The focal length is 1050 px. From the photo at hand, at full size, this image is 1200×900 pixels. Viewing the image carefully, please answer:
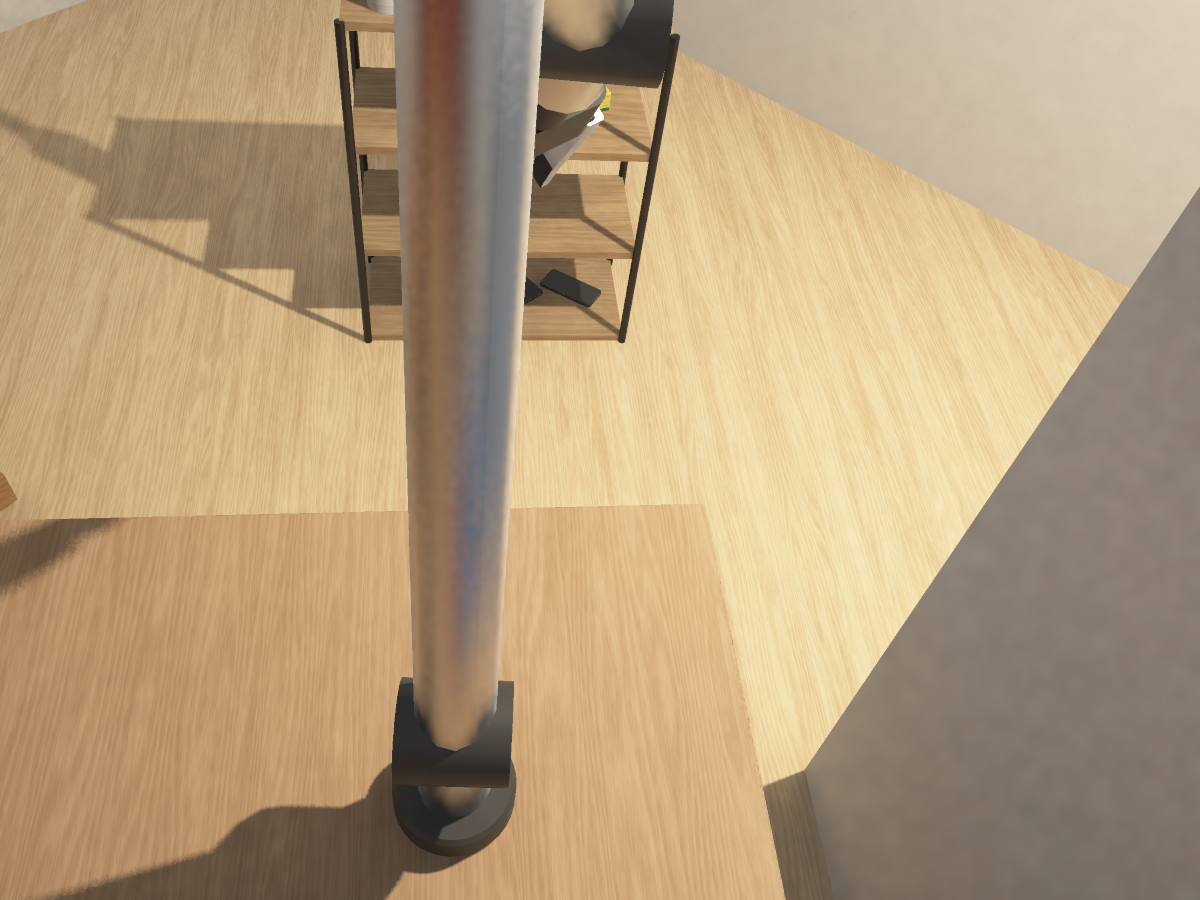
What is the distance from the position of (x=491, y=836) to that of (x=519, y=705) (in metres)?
0.14

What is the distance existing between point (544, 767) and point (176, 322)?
1.82 metres

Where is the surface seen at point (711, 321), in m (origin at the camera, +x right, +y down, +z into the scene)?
(0.279, -0.322, 2.619)

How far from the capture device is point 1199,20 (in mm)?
2407

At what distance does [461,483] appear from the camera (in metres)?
0.59

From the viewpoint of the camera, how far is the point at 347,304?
8.265 feet

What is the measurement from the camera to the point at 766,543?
87.19 inches

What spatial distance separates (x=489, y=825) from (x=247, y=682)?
275 mm

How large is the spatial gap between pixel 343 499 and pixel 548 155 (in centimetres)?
141.2

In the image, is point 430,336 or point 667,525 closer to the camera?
point 430,336

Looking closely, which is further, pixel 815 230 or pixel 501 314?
pixel 815 230

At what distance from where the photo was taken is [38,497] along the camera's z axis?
2.09 meters

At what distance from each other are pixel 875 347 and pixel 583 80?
2.10 m

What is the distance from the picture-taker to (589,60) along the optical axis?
0.62m

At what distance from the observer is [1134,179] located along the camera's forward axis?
2706mm

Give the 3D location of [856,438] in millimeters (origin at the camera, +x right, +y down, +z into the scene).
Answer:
(595, -27, 2428)

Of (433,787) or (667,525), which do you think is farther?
(667,525)

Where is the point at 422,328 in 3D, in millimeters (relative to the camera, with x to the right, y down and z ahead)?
(-90, -61, 528)

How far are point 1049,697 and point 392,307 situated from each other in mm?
1794

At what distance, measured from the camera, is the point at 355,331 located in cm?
246.7

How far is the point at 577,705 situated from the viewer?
39.75 inches

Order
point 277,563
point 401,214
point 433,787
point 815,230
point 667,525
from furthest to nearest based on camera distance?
point 815,230, point 667,525, point 277,563, point 433,787, point 401,214

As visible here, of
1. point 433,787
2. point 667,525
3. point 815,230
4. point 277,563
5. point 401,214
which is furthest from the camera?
point 815,230
